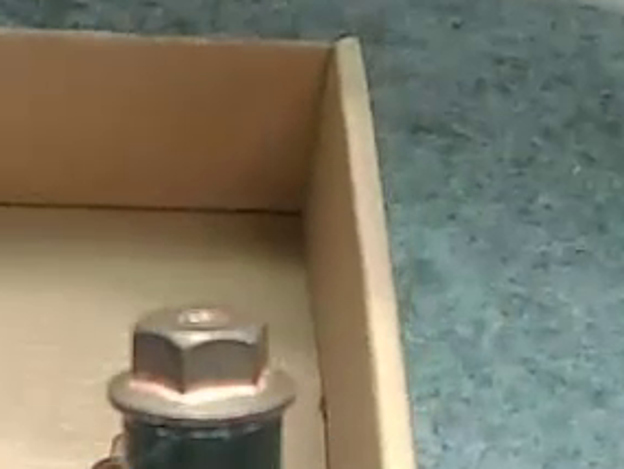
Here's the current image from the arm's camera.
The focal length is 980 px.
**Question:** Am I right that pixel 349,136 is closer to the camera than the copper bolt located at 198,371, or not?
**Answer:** No

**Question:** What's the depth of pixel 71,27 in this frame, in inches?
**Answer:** About 10.9 inches

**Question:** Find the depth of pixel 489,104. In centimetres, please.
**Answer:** About 26.8 centimetres

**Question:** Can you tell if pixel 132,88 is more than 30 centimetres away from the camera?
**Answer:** No

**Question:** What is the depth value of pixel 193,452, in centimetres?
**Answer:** About 9.8 centimetres

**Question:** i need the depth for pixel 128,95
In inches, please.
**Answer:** About 8.0 inches

